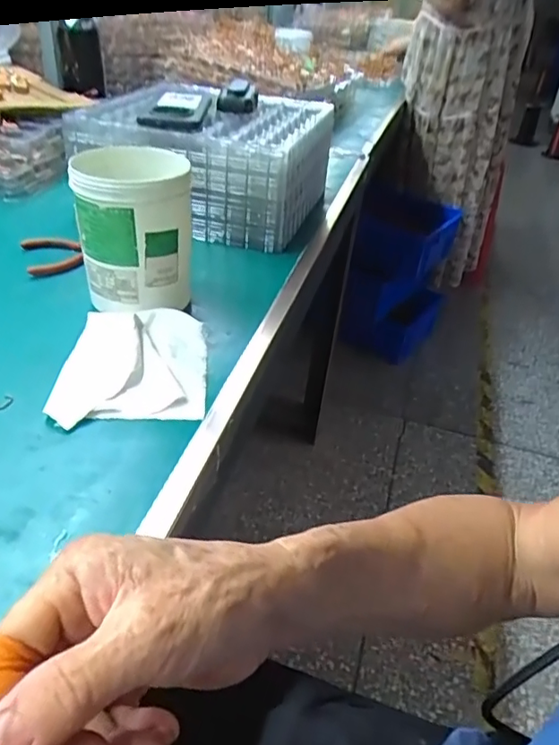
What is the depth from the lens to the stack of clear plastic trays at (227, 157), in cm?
77.3
